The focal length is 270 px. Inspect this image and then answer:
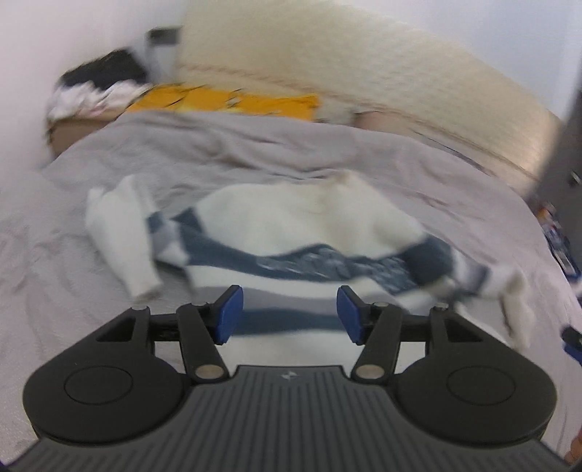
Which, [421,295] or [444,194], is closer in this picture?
[421,295]

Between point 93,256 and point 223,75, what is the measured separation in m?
0.87

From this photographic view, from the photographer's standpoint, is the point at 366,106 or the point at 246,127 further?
the point at 366,106

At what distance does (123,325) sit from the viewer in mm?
78

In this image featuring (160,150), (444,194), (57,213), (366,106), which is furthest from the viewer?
(366,106)

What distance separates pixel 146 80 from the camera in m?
1.02

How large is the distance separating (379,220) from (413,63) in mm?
763

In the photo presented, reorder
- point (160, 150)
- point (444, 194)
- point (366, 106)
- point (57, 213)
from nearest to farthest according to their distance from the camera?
1. point (57, 213)
2. point (160, 150)
3. point (444, 194)
4. point (366, 106)

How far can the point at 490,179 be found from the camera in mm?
781

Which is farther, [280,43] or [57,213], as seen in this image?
[280,43]

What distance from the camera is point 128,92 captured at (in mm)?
828

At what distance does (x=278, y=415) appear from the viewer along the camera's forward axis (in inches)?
1.86

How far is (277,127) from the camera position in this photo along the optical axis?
0.73 metres

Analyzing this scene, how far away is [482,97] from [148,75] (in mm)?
1495

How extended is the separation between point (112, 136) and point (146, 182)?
257 millimetres

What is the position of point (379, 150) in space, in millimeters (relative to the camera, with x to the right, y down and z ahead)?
(254, -226, 737)

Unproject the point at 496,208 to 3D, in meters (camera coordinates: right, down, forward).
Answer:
(0.720, -0.073, 0.759)

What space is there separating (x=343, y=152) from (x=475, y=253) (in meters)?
0.47

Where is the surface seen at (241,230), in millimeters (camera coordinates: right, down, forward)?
(-85, 2, 471)

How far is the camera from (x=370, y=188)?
0.53 m

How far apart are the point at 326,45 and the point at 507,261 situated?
95.1 cm

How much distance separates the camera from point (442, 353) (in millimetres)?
61

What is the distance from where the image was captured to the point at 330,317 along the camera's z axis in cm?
32.9
